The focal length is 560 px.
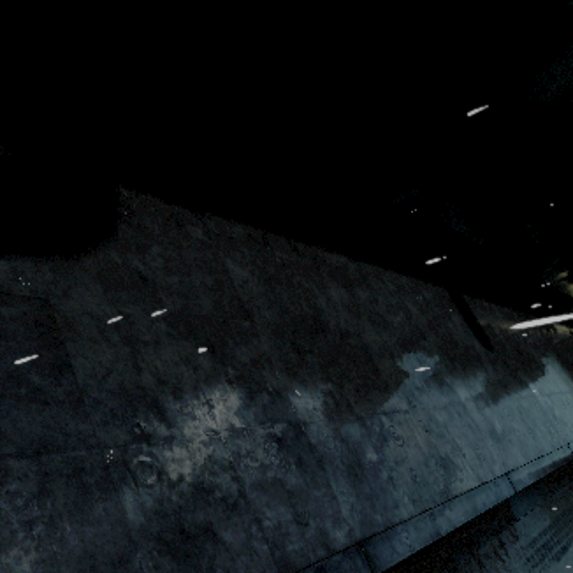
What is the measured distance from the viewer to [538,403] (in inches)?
539

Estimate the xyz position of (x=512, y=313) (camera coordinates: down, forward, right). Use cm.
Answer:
(97, 1762, 642)

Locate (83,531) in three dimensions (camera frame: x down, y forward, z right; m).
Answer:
(1.47, 3.07, -1.22)

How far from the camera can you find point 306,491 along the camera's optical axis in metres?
5.01

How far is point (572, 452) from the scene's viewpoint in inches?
521

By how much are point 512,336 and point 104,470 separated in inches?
558

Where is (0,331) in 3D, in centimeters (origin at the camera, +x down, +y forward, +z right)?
(29, 355, -191)

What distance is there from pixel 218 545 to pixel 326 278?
5.15m

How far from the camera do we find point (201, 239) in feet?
21.0

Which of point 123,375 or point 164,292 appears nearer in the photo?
point 123,375

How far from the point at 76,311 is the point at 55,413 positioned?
99cm

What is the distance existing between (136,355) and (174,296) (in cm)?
104

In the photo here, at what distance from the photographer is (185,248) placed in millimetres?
6015

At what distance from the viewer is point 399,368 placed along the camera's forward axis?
8551 millimetres

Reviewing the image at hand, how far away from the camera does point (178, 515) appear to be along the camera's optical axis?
3.70 m

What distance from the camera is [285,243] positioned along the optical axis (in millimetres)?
8125

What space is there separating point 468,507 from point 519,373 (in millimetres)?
7277

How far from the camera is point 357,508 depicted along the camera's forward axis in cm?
546

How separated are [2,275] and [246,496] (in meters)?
2.53
